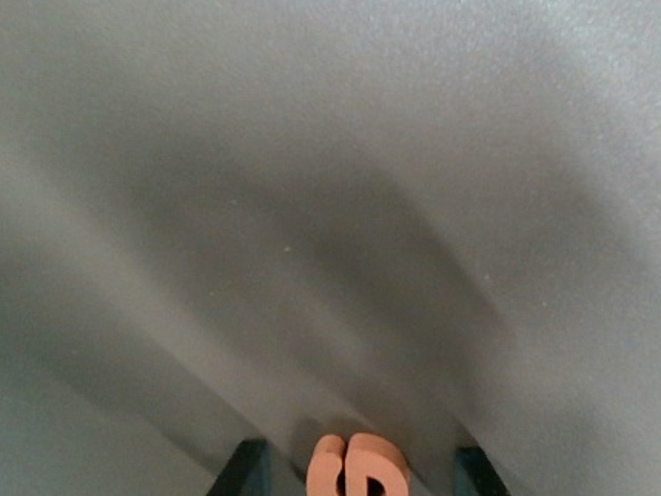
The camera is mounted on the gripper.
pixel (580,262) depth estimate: 12.8 cm
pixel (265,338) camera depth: 14.6 cm
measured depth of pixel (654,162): 11.9 cm
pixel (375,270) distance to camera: 13.7 cm
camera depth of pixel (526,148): 12.3 cm
